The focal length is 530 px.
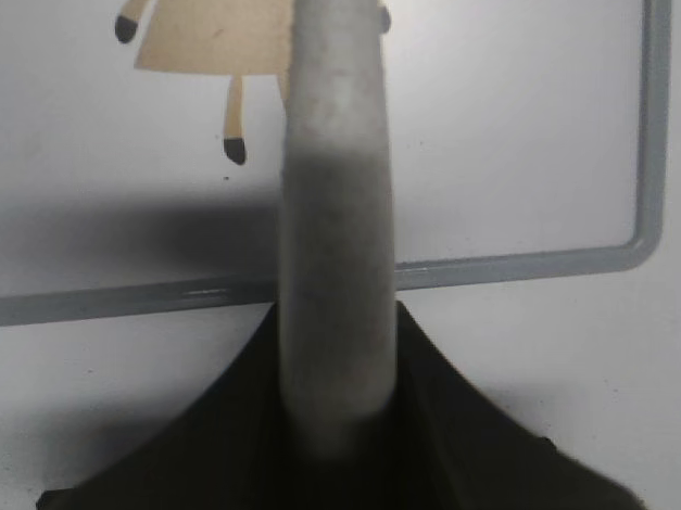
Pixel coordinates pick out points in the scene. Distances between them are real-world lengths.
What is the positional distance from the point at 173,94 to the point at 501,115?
0.269ft

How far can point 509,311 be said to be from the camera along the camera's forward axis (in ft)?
0.510

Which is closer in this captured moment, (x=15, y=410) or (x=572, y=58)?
(x=572, y=58)

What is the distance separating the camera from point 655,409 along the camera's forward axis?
16.5 cm

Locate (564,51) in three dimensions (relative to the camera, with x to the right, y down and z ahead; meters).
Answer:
(0.056, -0.051, 0.131)

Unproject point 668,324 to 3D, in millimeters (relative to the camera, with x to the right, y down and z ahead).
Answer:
(96, 20, 157)

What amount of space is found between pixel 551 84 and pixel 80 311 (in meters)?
0.136

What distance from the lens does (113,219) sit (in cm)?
13.7

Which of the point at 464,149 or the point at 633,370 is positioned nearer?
the point at 464,149

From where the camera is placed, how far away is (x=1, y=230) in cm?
13.6

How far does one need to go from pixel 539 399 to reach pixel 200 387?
100 millimetres

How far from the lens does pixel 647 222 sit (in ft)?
0.468

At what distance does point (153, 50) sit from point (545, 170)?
0.337 ft

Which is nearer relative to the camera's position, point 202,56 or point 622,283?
point 202,56

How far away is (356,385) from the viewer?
0.088 m

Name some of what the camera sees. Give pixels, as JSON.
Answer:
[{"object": "handle", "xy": [330, 212]}]

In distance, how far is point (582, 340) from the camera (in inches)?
6.24

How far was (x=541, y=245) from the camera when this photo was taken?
14.3 centimetres
